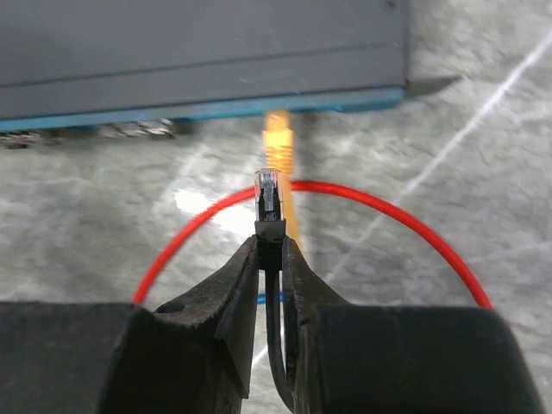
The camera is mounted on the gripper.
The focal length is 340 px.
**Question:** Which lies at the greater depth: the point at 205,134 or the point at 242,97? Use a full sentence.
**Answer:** In terms of distance to the camera, between the point at 205,134 and the point at 242,97 the larger belongs to the point at 205,134.

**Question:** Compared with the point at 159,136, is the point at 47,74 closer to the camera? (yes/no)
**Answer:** Yes.

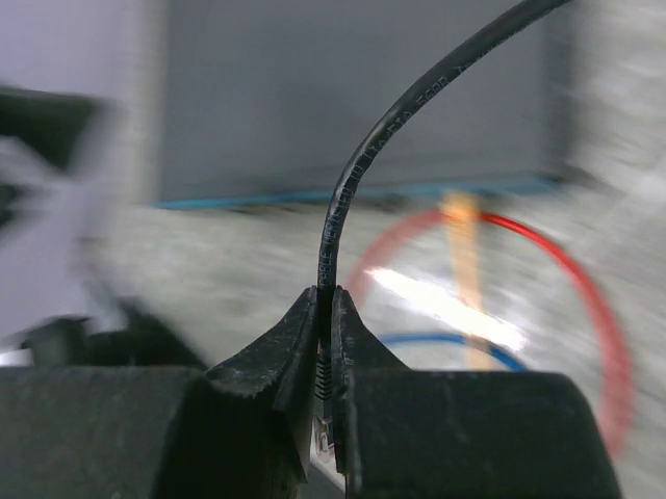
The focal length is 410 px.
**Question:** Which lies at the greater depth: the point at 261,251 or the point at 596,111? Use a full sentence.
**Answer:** In terms of distance to the camera, between the point at 261,251 and the point at 596,111 the larger belongs to the point at 261,251.

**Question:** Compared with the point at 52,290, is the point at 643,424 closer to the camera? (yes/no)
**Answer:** Yes.

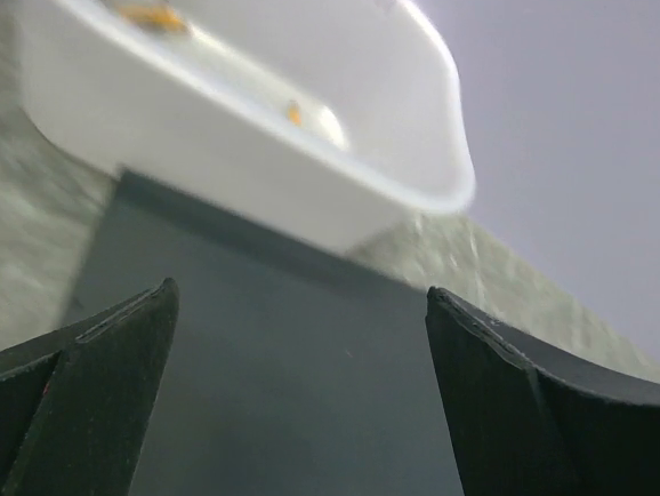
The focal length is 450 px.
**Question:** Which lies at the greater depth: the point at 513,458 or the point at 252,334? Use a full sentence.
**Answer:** In terms of distance to the camera, between the point at 513,458 and the point at 252,334 the larger belongs to the point at 252,334.

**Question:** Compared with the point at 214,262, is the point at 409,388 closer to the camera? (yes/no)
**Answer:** No.

